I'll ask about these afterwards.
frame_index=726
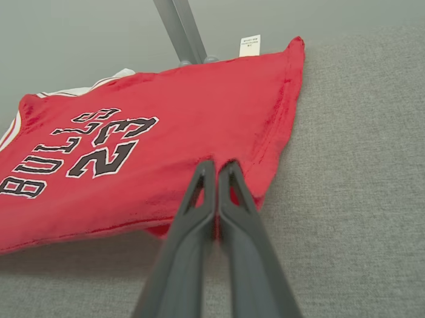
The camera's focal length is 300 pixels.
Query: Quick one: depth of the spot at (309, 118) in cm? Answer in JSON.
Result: {"estimate_cm": 26.1}
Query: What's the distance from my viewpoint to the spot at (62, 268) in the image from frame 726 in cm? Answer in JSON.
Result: {"estimate_cm": 22.9}
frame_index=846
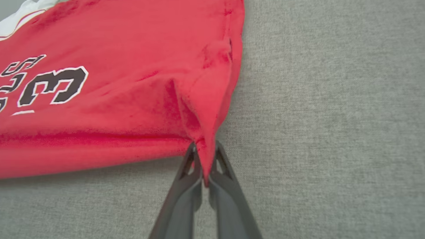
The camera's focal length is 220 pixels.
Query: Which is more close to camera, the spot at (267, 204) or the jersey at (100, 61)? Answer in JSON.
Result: {"estimate": "spot at (267, 204)"}
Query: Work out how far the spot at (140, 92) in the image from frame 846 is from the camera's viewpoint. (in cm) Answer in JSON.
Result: {"estimate_cm": 14.2}
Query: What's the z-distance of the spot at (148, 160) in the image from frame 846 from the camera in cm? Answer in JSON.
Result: {"estimate_cm": 13.9}
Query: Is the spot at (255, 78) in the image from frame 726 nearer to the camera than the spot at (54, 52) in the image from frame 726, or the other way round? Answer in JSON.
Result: {"estimate": "spot at (255, 78) in the image from frame 726"}
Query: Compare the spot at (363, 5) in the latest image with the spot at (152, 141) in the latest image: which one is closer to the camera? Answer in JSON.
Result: {"estimate": "spot at (152, 141) in the latest image"}
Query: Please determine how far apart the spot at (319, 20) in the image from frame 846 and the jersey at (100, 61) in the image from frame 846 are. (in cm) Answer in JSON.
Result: {"estimate_cm": 18.7}
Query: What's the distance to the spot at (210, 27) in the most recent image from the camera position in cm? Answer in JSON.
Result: {"estimate_cm": 18.7}
